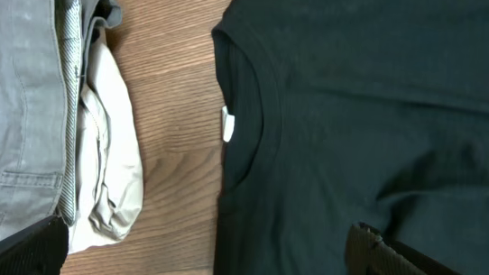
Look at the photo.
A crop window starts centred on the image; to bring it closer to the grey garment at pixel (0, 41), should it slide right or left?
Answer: left
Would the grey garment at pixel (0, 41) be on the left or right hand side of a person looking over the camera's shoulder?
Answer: left
